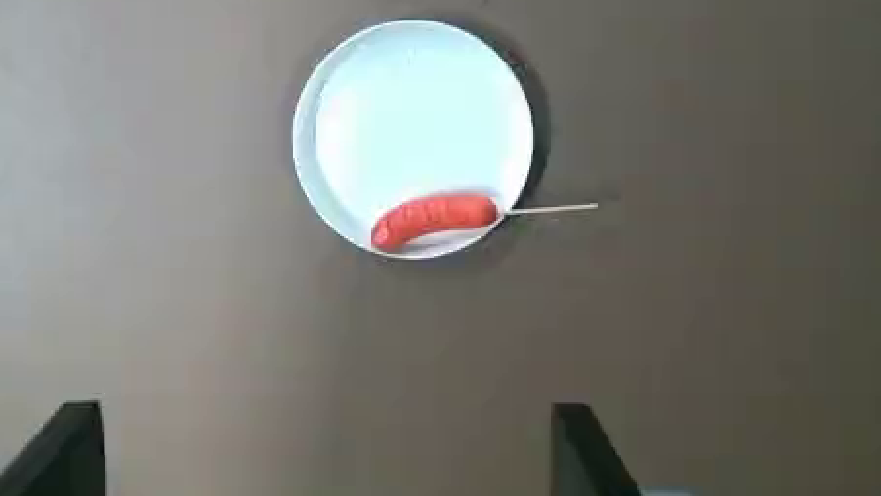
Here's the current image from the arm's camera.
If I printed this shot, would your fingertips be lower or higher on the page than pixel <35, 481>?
Higher
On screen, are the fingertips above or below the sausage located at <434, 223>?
Below
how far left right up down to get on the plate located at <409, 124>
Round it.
Right by 3 cm, up by 2 cm
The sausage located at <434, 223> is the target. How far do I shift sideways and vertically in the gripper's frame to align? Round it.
Right by 5 cm, down by 5 cm
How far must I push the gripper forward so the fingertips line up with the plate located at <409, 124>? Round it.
44 cm
